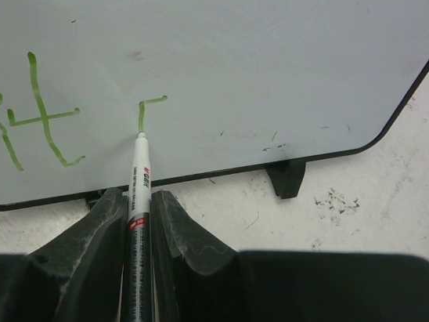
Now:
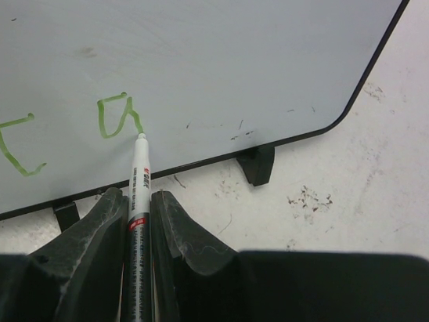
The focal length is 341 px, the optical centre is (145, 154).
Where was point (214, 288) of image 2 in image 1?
on the gripper
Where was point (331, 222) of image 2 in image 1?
[357, 226]
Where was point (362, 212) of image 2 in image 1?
[389, 218]
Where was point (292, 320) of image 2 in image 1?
on the gripper
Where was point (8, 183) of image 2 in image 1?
[51, 170]
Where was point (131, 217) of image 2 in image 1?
on the gripper
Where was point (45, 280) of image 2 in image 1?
on the gripper
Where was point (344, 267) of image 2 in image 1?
on the gripper
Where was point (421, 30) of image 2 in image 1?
out of view
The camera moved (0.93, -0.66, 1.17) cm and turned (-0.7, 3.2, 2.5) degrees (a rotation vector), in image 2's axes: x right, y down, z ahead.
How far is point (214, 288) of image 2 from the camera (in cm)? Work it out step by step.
In image 1: it moves with the camera, so can't triangulate
Depth by eye: about 4.0 cm
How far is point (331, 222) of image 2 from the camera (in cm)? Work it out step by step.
In image 1: (357, 226)
Lens distortion: small
Corrected for the turn = (357, 226) rotated by (0.7, -3.2, -2.5) degrees = (334, 211)
Parallax in y = 211 - 222 = -11 px
Pixels from centre = 211 - 154 = 57 px
Depth = (focal length * move down - pixels from centre * move ahead) / parallax = (341 * (-0.66) - 57 * 1.17) / (-11) = (-225.06 - 66.69) / (-11) = -291.75 / (-11) = 26.5 cm
